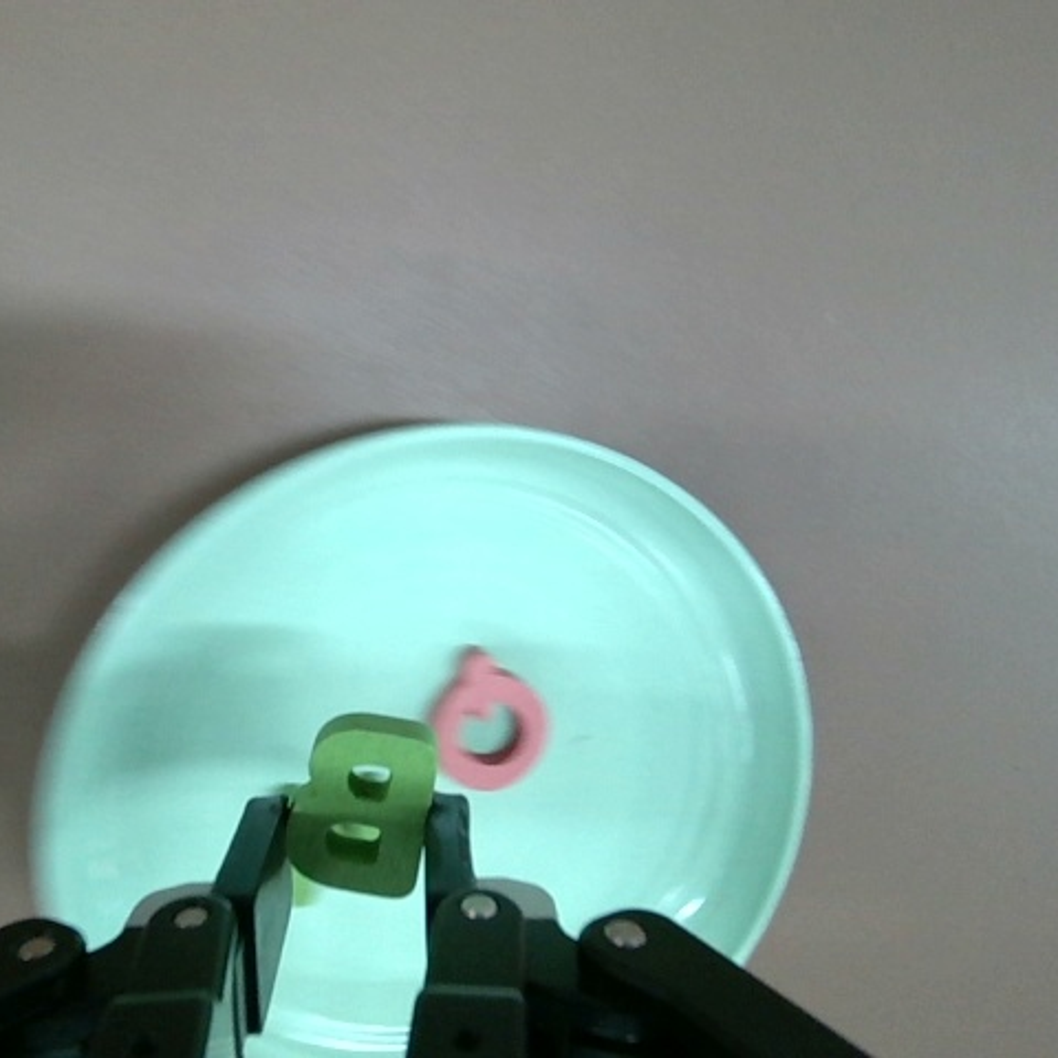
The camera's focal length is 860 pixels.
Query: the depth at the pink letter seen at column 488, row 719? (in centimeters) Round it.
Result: 23 centimeters
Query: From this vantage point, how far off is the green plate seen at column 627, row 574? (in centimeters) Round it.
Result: 23 centimeters
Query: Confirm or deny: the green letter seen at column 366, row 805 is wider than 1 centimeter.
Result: yes
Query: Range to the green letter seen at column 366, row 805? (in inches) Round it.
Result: 6 inches
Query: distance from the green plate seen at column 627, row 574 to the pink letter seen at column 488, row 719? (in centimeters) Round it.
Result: 5 centimeters
